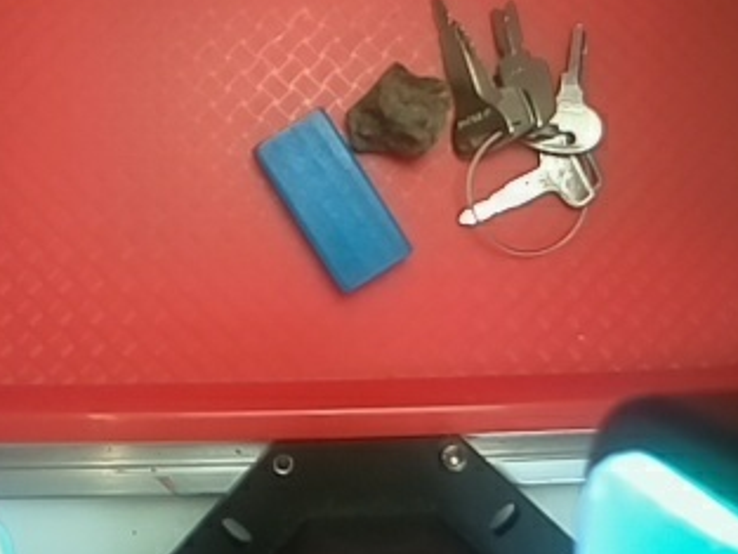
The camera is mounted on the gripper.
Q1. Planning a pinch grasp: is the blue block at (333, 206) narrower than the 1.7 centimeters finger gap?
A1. no

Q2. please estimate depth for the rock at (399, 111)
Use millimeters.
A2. 257 millimeters

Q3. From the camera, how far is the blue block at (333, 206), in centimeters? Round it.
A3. 27 centimeters

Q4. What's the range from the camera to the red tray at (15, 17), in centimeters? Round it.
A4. 29 centimeters

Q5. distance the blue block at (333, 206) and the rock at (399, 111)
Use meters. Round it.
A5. 0.04 meters

